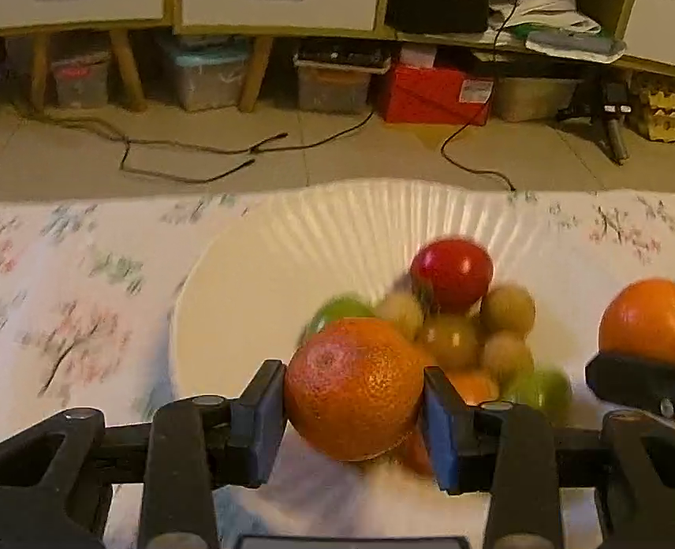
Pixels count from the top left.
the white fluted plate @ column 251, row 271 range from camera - 257 mm
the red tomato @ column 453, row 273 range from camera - 260 mm
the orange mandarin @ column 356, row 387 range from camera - 134 mm
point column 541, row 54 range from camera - 1122 mm
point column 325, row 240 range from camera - 285 mm
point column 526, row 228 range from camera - 299 mm
